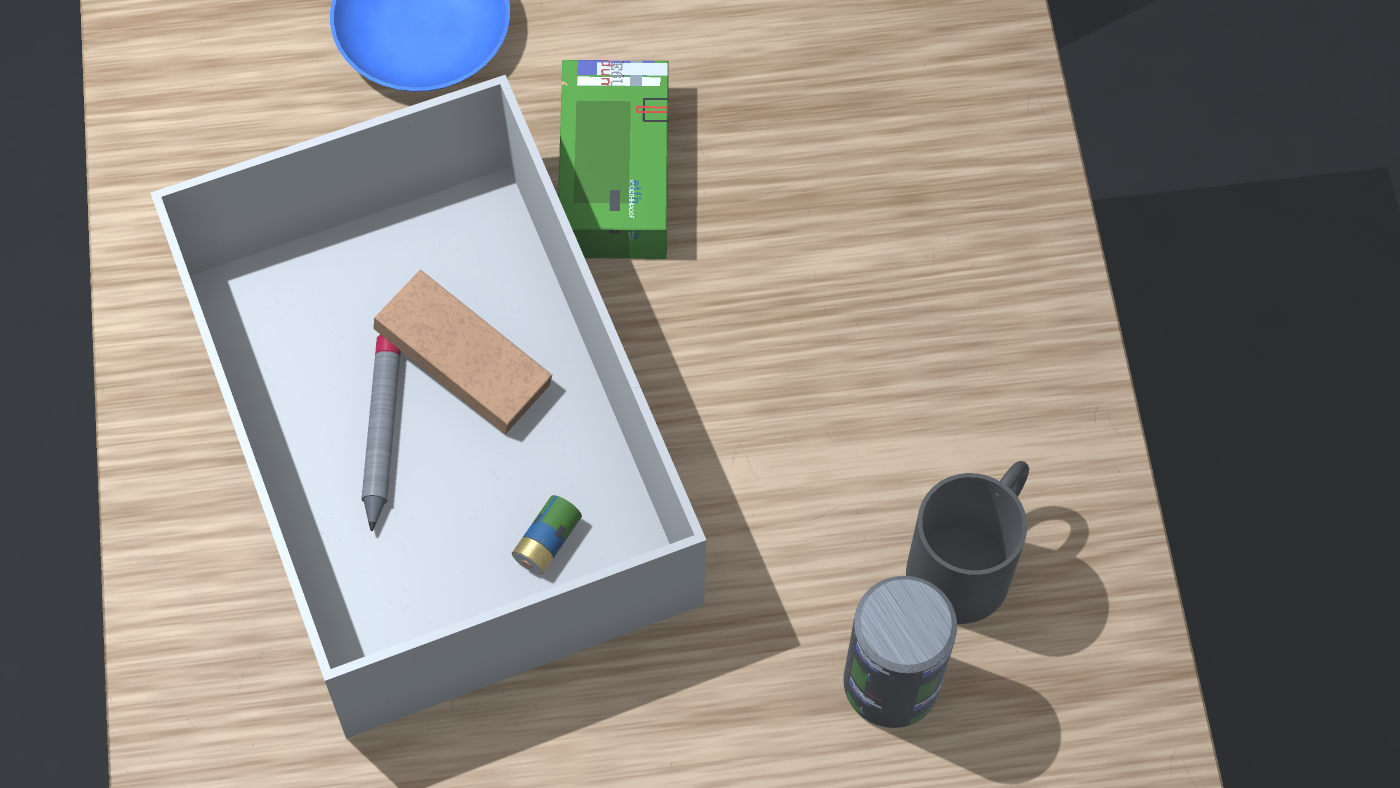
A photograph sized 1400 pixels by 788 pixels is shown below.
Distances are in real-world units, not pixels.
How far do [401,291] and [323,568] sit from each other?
0.205 meters

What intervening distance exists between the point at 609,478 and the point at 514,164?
0.250 m

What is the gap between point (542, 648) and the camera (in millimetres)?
1743

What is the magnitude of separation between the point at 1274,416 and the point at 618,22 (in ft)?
3.116

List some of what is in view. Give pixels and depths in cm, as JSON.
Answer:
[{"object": "mug", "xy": [971, 539], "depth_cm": 181.0}, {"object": "can", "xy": [899, 651], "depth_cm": 165.0}]

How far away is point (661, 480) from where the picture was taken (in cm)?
174.1

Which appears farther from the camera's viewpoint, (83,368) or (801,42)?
(83,368)

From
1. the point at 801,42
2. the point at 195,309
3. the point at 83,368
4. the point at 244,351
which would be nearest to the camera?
the point at 195,309

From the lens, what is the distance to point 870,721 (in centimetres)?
175.1

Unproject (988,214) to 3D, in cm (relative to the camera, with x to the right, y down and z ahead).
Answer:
(21.4, -13.3, 192.5)

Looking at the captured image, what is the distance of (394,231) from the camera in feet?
6.267

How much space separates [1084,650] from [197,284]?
0.688 meters

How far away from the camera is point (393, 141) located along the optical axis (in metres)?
1.840

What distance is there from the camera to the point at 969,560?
180.4cm

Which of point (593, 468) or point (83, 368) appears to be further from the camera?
point (83, 368)

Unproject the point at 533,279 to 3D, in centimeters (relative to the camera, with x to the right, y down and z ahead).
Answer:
(-12.2, -8.4, 189.5)

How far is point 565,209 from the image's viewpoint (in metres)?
1.871

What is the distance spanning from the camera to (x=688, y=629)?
5.854ft
